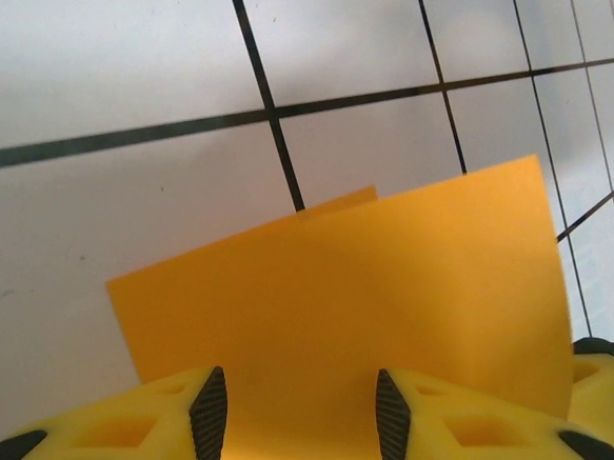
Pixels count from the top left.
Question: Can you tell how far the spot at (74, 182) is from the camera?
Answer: 9.3 cm

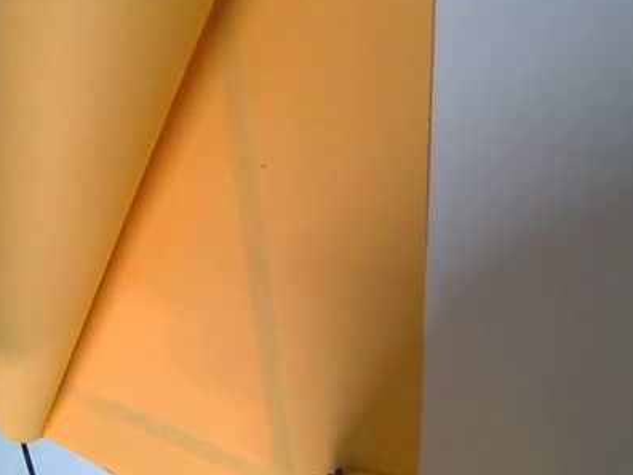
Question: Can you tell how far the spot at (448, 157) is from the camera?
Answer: 6.7 cm

